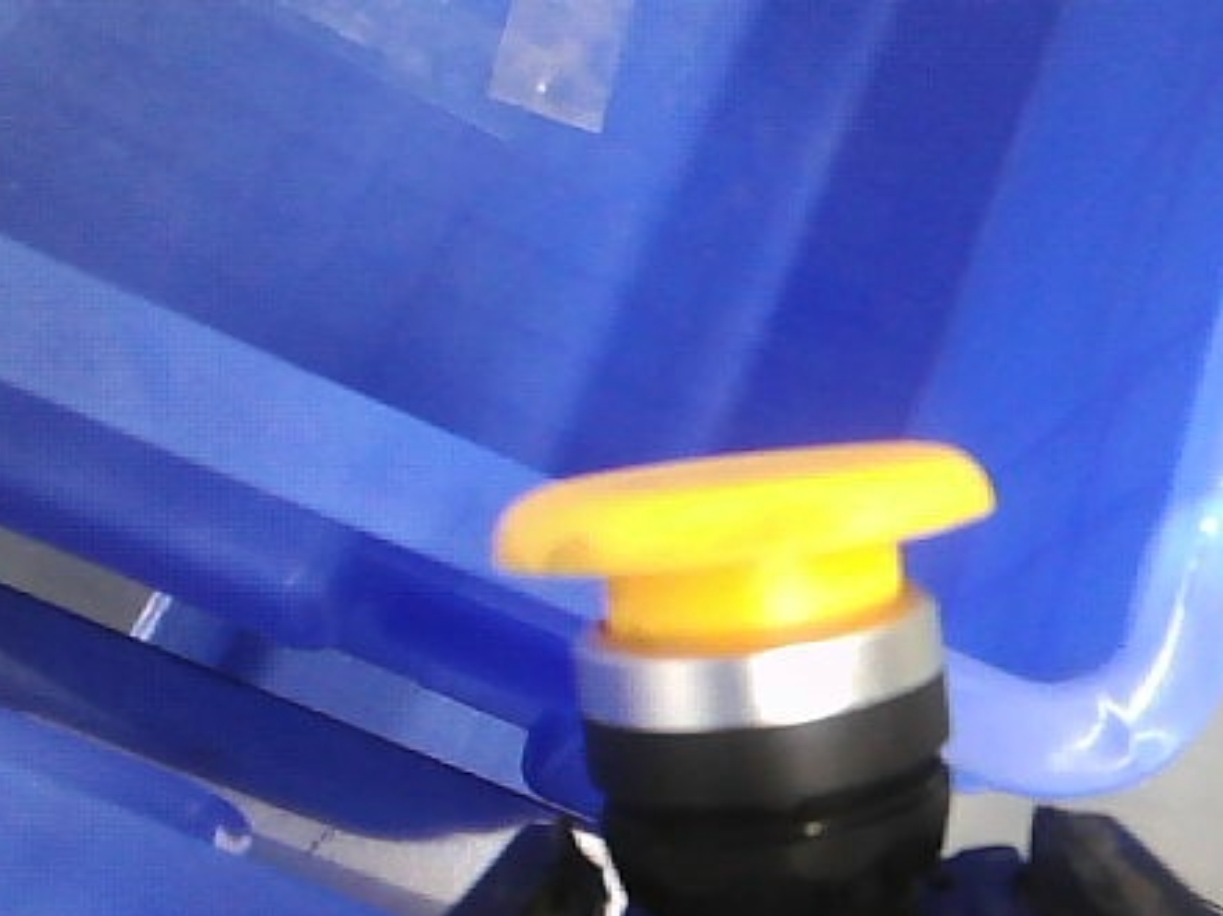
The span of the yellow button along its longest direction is 3.0 cm.
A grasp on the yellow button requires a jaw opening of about 1.5 cm.
